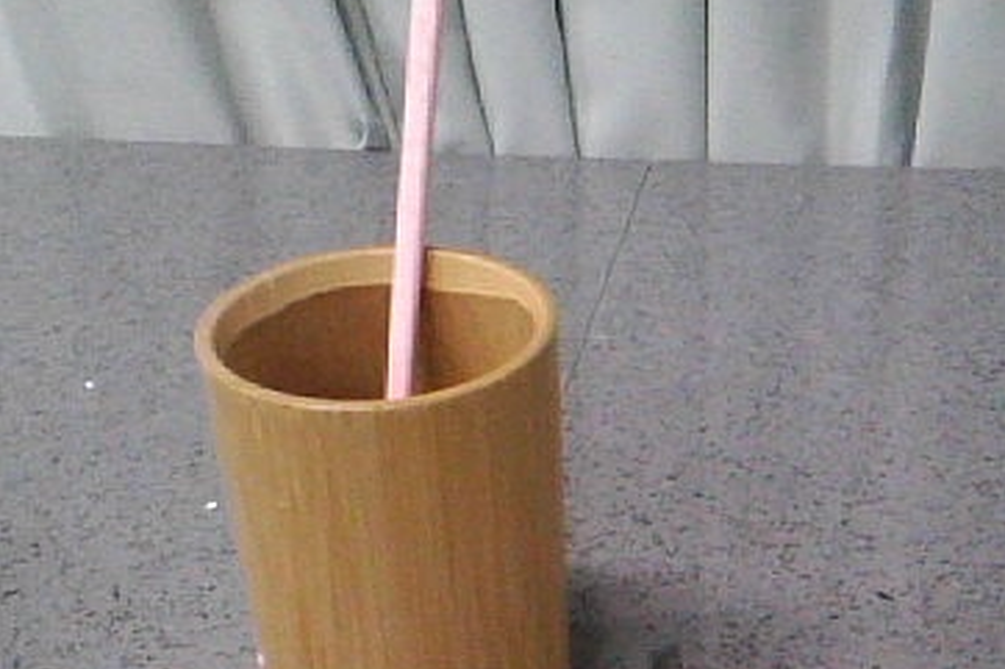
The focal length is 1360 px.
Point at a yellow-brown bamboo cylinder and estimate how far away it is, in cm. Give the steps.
Location: (387, 545)
Endpoints: (239, 552), (560, 535)
Apparent size = √((560 - 239)² + (552 - 535)²) = 321 px
True size ≈ 7.5 cm
Distance = focal length · true size / apparent size = 1360 · 7.5 / 321 = 31.8 cm
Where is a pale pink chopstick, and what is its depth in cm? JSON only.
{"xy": [417, 129], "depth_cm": 32.4}
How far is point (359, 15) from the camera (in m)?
0.725
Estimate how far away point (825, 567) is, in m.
0.439
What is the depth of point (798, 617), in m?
0.418
